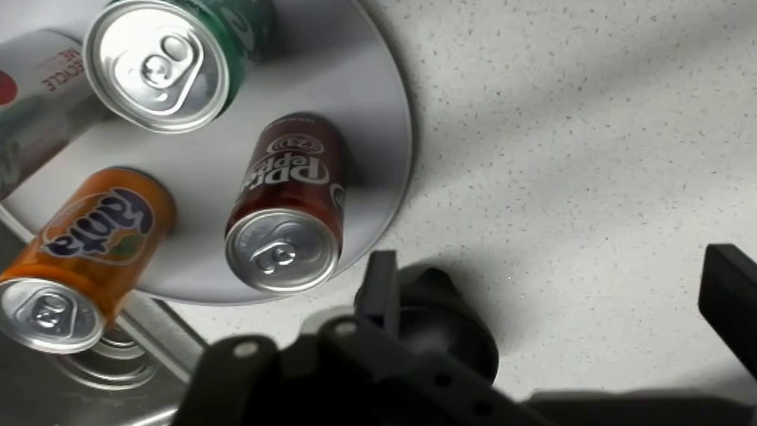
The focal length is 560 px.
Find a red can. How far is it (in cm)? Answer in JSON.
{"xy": [286, 218], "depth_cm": 26.6}
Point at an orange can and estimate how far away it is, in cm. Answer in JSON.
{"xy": [62, 288], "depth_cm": 27.8}
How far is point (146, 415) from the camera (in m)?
0.667
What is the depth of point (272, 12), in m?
0.308
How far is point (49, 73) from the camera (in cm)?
27.9
